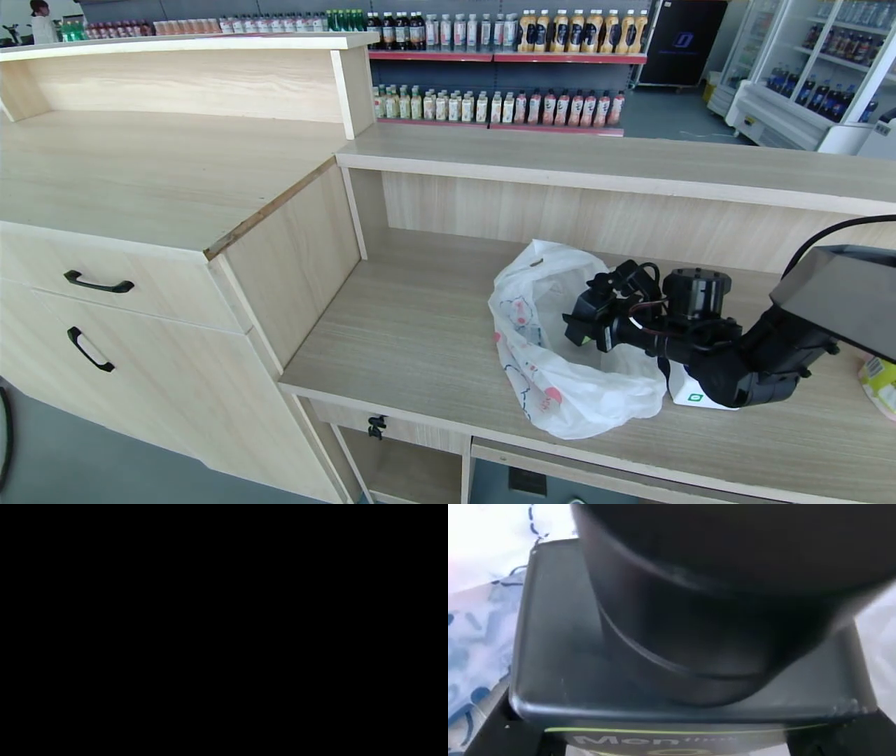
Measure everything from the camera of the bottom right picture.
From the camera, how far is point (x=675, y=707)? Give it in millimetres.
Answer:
Depth: 69 millimetres.
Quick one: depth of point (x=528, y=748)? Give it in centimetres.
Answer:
The camera is 7.3 centimetres from point (x=528, y=748).
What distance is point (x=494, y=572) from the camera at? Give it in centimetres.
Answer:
Somewhere near 18.0 centimetres.
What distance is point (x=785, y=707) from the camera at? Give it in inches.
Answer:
Approximately 2.9 inches.
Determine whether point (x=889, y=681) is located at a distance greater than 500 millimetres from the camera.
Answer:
No.
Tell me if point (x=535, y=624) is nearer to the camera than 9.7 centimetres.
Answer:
Yes.
